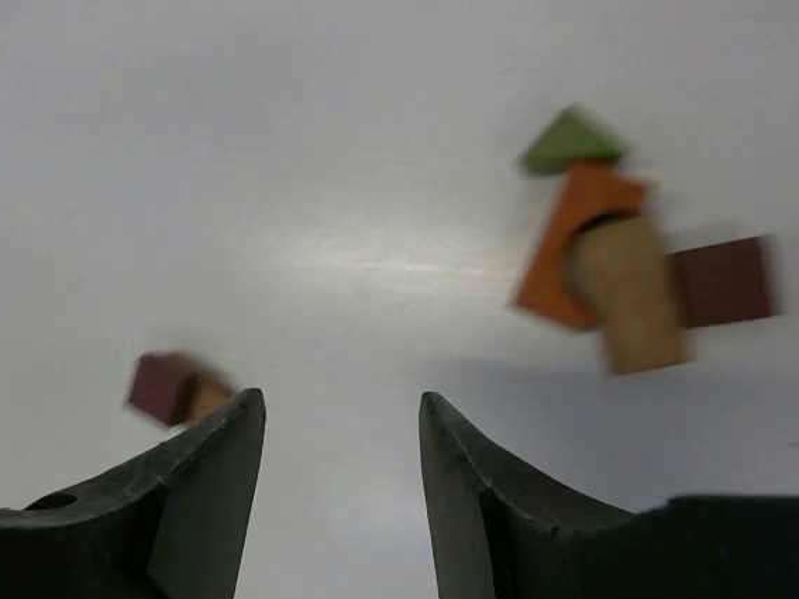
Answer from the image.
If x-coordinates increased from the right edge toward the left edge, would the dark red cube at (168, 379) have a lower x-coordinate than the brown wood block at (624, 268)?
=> No
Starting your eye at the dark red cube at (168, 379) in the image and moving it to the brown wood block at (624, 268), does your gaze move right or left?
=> Right
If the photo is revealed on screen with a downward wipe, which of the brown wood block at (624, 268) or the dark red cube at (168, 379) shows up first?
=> The brown wood block
